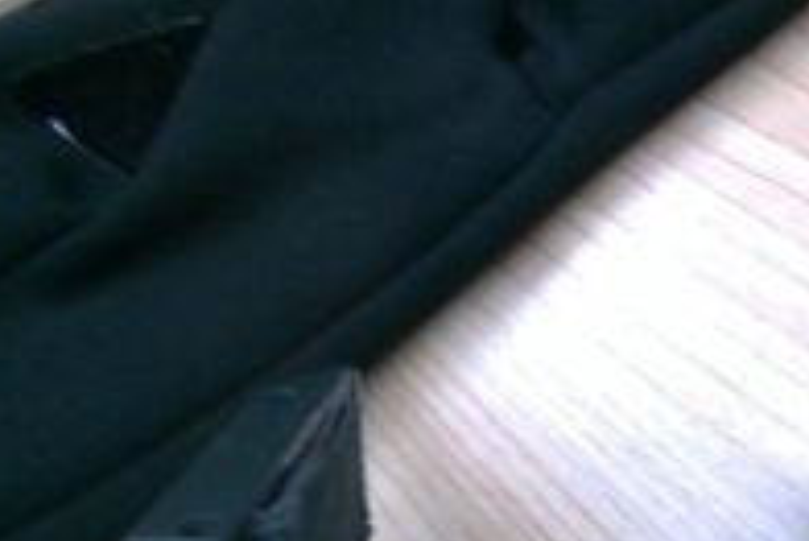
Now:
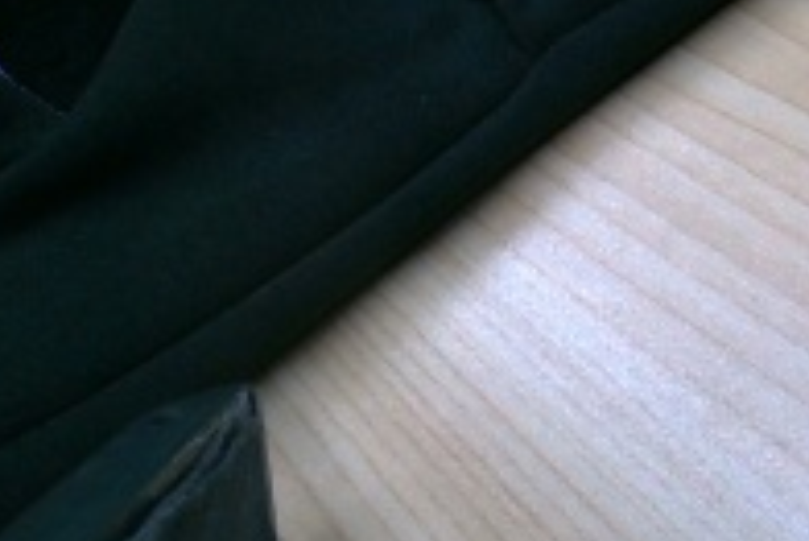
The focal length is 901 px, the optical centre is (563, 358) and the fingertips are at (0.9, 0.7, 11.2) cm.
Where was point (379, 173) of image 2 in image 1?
[416, 228]
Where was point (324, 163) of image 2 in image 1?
[365, 220]
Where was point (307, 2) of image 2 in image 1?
[348, 66]
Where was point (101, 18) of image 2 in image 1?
[157, 84]
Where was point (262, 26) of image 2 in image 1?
[307, 91]
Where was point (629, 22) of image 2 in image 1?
[648, 78]
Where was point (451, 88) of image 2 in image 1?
[483, 147]
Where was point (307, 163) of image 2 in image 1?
[350, 220]
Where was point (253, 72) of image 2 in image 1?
[300, 135]
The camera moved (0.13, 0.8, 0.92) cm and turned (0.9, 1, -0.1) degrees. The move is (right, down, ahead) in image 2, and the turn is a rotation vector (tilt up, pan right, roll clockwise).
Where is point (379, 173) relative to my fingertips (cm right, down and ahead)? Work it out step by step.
Match in image 1: (416, 228)
Lens distortion: small
Without the rotation = (416, 228) rotated by (-0.9, -1, 0.1) degrees = (400, 242)
Disparity in y = 242 - 173 = 69 px
Pixels from centre = 242 - 358 = -116 px
Depth = (focal length * move down - pixels from centre * move ahead) / disparity = (901 * 0.8 - (-116) * 0.92) / 69 = (720.8 - (-106.72)) / 69 = 827.52 / 69 = 12.0 cm
Right of the camera = (x - centre x) * depth / focal length = (379 - 563) * 12.0 / 901 = -2.5 cm
Down from the camera = (y - centre y) * depth / focal length = (173 - 358) * 12.0 / 901 = -2.5 cm
From the fingertips = (right, down, depth) - fingertips = (-2.5, -2.5, 12.0) - (0.9, 0.7, 11.2) = (-3.4, -3.2, 0.8) cm
Would the fingertips close on that exact spot? no
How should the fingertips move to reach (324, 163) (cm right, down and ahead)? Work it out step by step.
Match in image 1: (365, 220)
Lens distortion: small
Without the rotation = (365, 220) rotated by (-0.9, -1, 0.1) degrees = (349, 234)
Disparity in y = 234 - 163 = 71 px
Pixels from centre = 234 - 358 = -124 px
Depth = (focal length * move down - pixels from centre * move ahead) / disparity = (901 * 0.8 - (-124) * 0.92) / 71 = (720.8 - (-114.08)) / 71 = 834.88 / 71 = 11.8 cm
Right of the camera = (x - centre x) * depth / focal length = (324 - 563) * 11.8 / 901 = -3.1 cm
Down from the camera = (y - centre y) * depth / focal length = (163 - 358) * 11.8 / 901 = -2.6 cm
From the fingertips = (right, down, depth) - fingertips = (-3.1, -2.6, 11.8) - (0.9, 0.7, 11.2) = (-4.0, -3.3, 0.6) cm
Would the fingertips close on that exact spot? no
